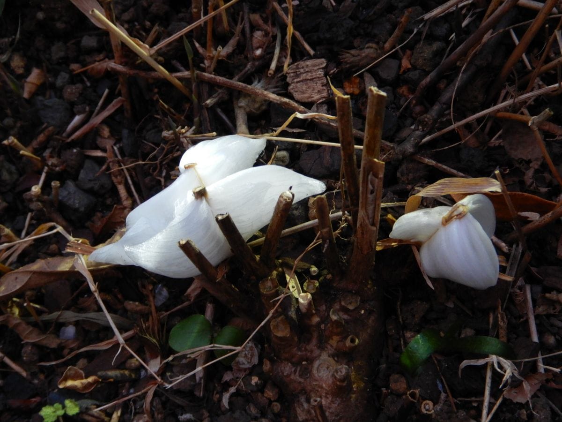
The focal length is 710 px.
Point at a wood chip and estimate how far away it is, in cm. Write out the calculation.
Pixel: (308, 80)
Edges: (306, 60), (309, 101)
Size in the image = sqrt((309 - 306)**2 + (101 - 60)**2) = 41 px
Actual size ~ 1.6 cm
Distance from the camera = focal length * actual size / size in the image = 710 * 1.6 / 41 = 27.7 cm
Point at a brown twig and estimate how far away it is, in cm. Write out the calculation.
Pixel: (368, 194)
Edges: (356, 289), (378, 90)
Size in the image = sqrt((378 - 356)**2 + (289 - 90)**2) = 200 px
Actual size ~ 5.6 cm
Distance from the camera = focal length * actual size / size in the image = 710 * 5.6 / 200 = 19.9 cm
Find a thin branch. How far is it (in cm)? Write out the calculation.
Pixel: (348, 153)
Edges: (342, 95), (356, 227)
Size in the image = sqrt((356 - 342)**2 + (227 - 95)**2) = 133 px
Actual size ~ 3.8 cm
Distance from the camera = focal length * actual size / size in the image = 710 * 3.8 / 133 = 20.3 cm
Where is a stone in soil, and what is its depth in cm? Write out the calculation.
Pixel: (321, 161)
Edges: (299, 165), (341, 158)
Size in the image = sqrt((341 - 299)**2 + (165 - 158)**2) = 43 px
Actual size ~ 1.6 cm
Distance from the camera = focal length * actual size / size in the image = 710 * 1.6 / 43 = 26.4 cm
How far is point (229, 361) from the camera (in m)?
0.244
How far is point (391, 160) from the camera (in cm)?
25.8
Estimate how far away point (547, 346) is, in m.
0.235
